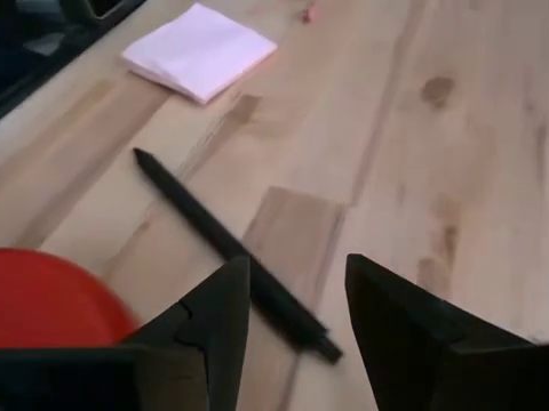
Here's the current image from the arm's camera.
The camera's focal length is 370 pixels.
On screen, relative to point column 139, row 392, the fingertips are higher.
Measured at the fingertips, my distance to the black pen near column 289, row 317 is 1.5 in.
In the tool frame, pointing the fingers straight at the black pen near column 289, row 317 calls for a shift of 0.1 in to the left and 1.3 in down.
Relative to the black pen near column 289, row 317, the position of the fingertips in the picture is higher.
